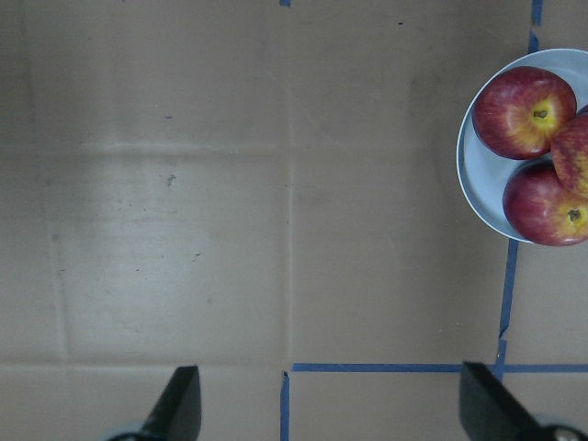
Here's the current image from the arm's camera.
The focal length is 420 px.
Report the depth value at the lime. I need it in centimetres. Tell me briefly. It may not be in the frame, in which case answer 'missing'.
missing
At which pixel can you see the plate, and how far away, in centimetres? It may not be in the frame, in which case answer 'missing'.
(478, 175), 41.8 cm
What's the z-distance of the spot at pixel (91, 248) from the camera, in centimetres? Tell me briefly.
It's 44.2 cm away.
